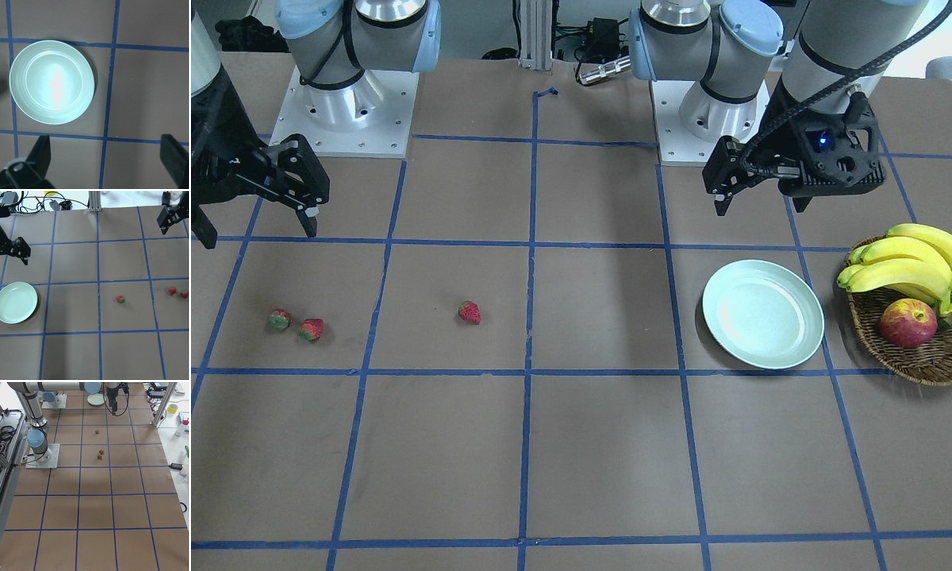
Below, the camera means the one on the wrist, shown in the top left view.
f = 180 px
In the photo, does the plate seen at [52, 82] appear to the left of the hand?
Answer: Yes
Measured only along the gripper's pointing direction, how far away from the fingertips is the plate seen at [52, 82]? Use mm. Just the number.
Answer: 286
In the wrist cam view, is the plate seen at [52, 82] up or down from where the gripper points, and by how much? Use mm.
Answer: up by 8
